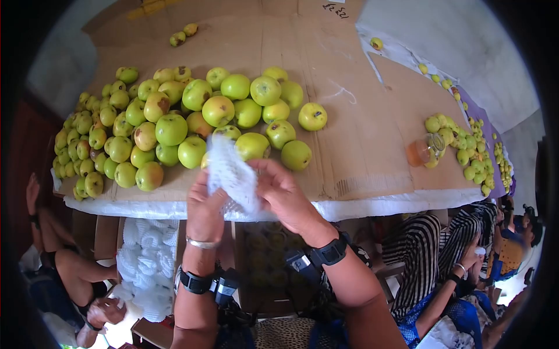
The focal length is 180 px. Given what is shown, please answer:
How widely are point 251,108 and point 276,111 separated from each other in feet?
0.172

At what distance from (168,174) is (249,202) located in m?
0.231

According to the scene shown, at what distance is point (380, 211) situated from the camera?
1.207ft

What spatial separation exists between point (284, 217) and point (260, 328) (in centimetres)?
26.0

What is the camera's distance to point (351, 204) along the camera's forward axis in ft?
1.197

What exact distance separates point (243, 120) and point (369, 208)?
1.098 feet

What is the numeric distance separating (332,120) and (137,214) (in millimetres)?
529

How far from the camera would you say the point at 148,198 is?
328mm

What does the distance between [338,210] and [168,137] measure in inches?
14.34

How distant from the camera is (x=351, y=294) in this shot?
23.7cm

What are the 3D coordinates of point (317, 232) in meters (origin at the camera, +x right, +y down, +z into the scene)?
(0.056, 0.071, 0.237)

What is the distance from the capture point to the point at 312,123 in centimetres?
35.3

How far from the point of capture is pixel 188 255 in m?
0.215

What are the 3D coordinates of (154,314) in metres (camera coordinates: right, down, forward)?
(-0.401, 0.435, 0.347)

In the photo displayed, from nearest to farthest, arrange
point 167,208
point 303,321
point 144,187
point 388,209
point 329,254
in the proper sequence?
point 329,254, point 303,321, point 144,187, point 167,208, point 388,209

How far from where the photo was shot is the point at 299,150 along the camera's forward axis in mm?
326

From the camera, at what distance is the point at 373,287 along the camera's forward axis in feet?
0.755

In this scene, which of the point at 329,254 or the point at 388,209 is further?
the point at 388,209

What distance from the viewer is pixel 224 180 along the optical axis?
0.717ft

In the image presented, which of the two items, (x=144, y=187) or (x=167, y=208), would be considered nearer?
(x=144, y=187)

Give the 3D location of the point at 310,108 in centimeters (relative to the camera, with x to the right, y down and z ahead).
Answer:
(6.7, -15.1, 34.7)

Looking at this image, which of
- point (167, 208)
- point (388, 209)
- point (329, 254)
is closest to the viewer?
point (329, 254)
